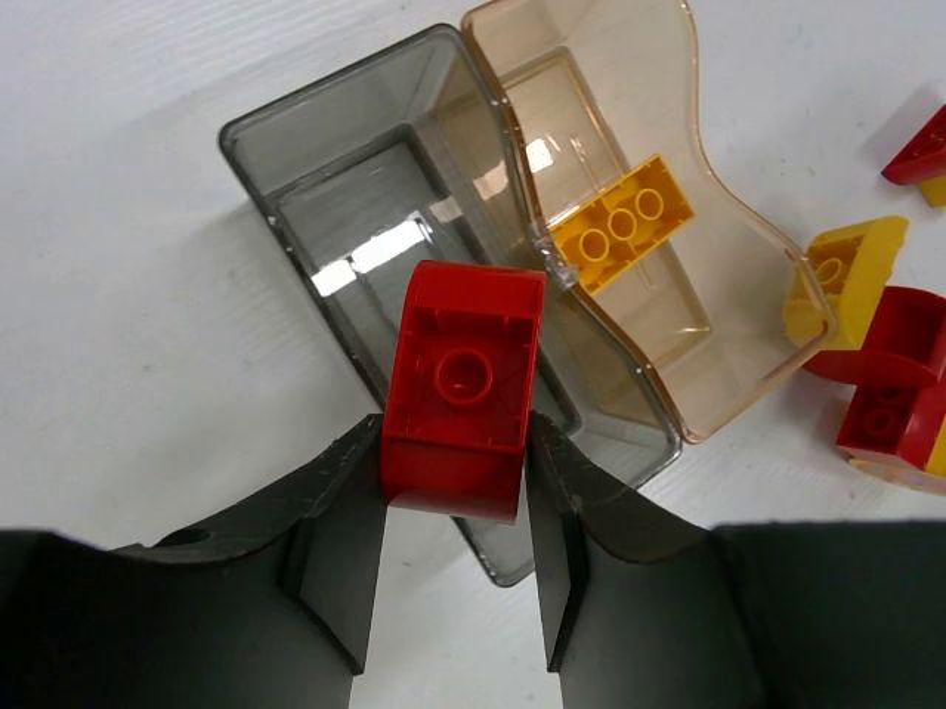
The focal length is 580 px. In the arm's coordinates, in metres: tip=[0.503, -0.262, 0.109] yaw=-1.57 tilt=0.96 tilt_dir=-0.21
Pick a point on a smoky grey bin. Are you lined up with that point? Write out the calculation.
Smoky grey bin: at (348, 200)
Going straight down, the gripper lands at: (454, 425)
Gap right in the picture ≈ -0.022 m
Gap up in the picture ≈ 0.084 m
Picture right, in the arm's axes = (cos(yaw), sin(yaw)) = (cos(-1.57), sin(-1.57)) = (0.001, -1.000)
Picture up, in the arm's axes = (-sin(yaw), cos(yaw)) = (1.000, 0.001)
Move = gap right × picture right + gap up × picture up = -0.022 × (0.001, -1.000) + 0.084 × (1.000, 0.001) = (0.084, 0.022) m
New position = tip + move = (0.503, -0.262) + (0.084, 0.022) = (0.587, -0.240) m
Distance to move = √(0.084² + 0.022²) = 0.087 m
Lined up (within 0.02 m)? 0.087 ≥ 0.02, so no
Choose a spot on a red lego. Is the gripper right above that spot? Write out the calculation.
Red lego: at (460, 377)
Going straight down, the gripper lands at: (454, 425)
Gap right in the picture ≈ -0.003 m
Gap up in the picture ≈ 0.012 m
Picture right, in the arm's axes = (cos(yaw), sin(yaw)) = (cos(-1.57), sin(-1.57)) = (0.001, -1.000)
Picture up, in the arm's axes = (-sin(yaw), cos(yaw)) = (1.000, 0.001)
Move = gap right × picture right + gap up × picture up = -0.003 × (0.001, -1.000) + 0.012 × (1.000, 0.001) = (0.012, 0.003) m
New position = tip + move = (0.503, -0.262) + (0.012, 0.003) = (0.515, -0.259) m
Distance to move = √(0.012² + 0.003²) = 0.012 m
Lined up (within 0.02 m)? 0.012 < 0.02, so yes
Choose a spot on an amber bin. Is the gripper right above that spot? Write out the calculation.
Amber bin: at (725, 316)
Going straight down, the gripper lands at: (454, 425)
Gap right in the picture ≈ 0.156 m
Gap up in the picture ≈ 0.043 m
Picture right, in the arm's axes = (cos(yaw), sin(yaw)) = (cos(-1.57), sin(-1.57)) = (0.001, -1.000)
Picture up, in the arm's axes = (-sin(yaw), cos(yaw)) = (1.000, 0.001)
Move = gap right × picture right + gap up × picture up = 0.156 × (0.001, -1.000) + 0.043 × (1.000, 0.001) = (0.043, -0.156) m
New position = tip + move = (0.503, -0.262) + (0.043, -0.156) = (0.546, -0.418) m
Distance to move = √(0.043² + (-0.156)²) = 0.162 m
Lined up (within 0.02 m)? 0.162 ≥ 0.02, so no
